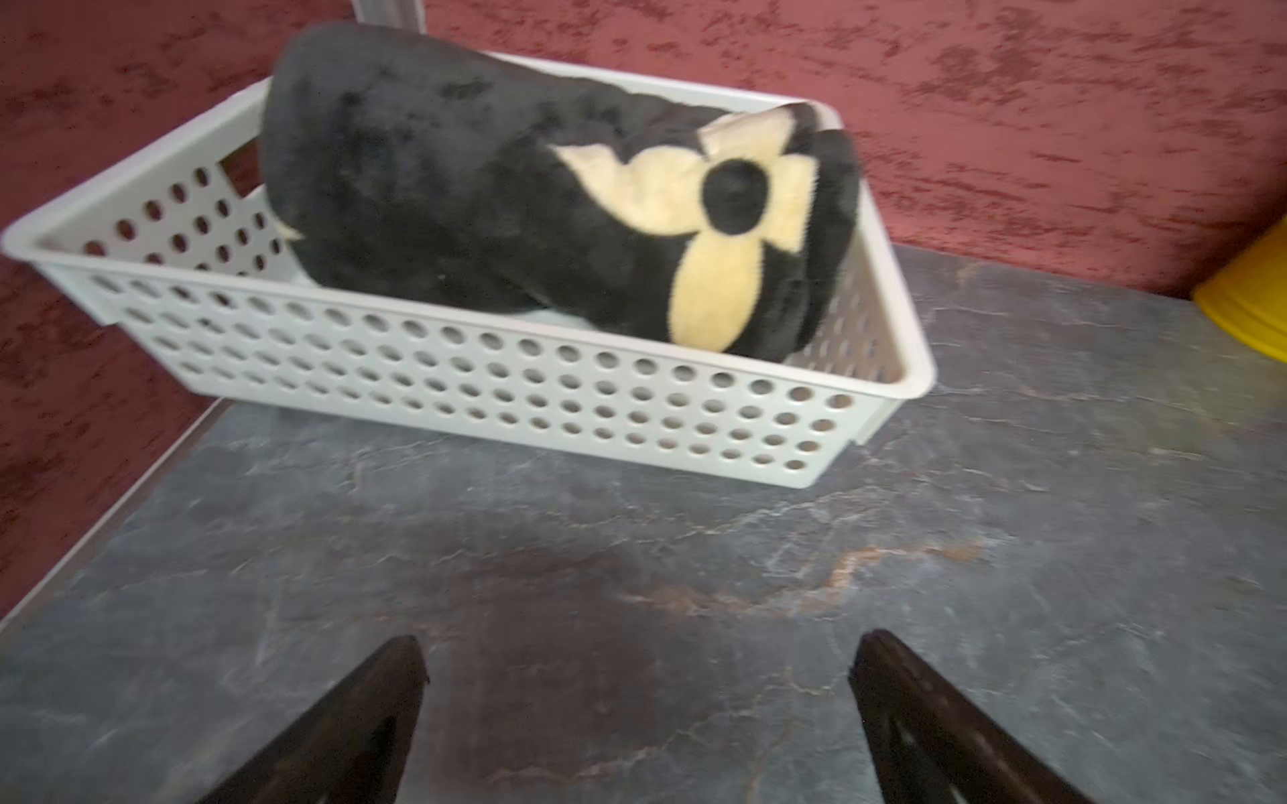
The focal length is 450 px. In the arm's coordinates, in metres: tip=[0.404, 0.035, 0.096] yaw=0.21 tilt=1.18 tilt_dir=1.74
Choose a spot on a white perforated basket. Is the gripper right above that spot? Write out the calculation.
White perforated basket: at (163, 252)
Spot straight below the gripper: (616, 717)
Gap right in the image ≈ -0.208 m
Gap up in the image ≈ 0.153 m
Image right, in the arm's axes = (cos(yaw), sin(yaw)) = (cos(0.21), sin(0.21)) = (0.978, 0.208)
Image up, in the arm's axes = (-sin(yaw), cos(yaw)) = (-0.208, 0.978)
Move = gap right × image right + gap up × image up = -0.208 × (0.978, 0.208) + 0.153 × (-0.208, 0.978) = (-0.235, 0.106) m
Target = tip + move = (0.404, 0.035) + (-0.235, 0.106) = (0.169, 0.141) m
Distance to move = √((-0.235)² + 0.106²) = 0.258 m
Lined up (within 0.02 m)? 0.258 ≥ 0.02, so no
